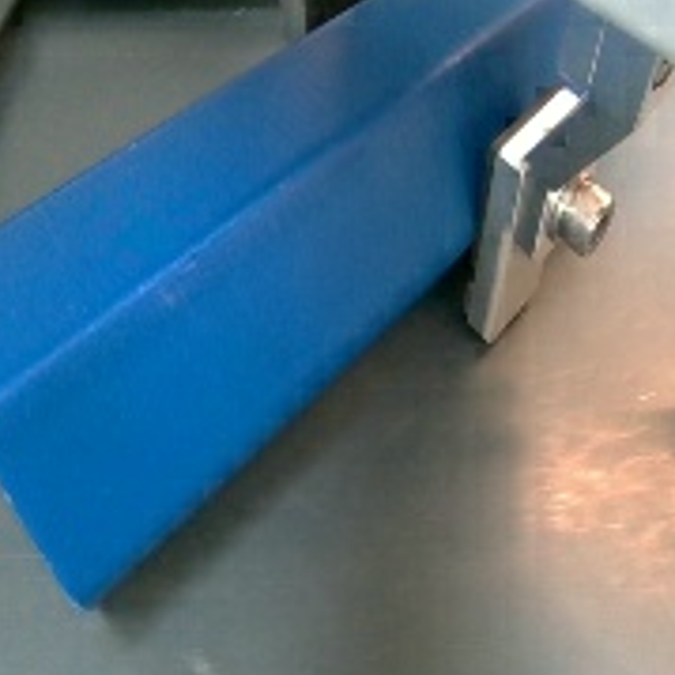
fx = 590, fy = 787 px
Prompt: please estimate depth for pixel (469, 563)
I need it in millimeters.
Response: 111 mm

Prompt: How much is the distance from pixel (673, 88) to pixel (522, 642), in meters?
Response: 0.151 m

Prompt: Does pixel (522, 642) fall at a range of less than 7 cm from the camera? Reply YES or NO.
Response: NO

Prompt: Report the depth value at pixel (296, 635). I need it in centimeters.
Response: 10.6 cm

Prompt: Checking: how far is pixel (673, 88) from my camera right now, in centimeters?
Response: 18.5 cm

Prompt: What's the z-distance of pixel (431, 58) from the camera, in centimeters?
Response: 12.2 cm

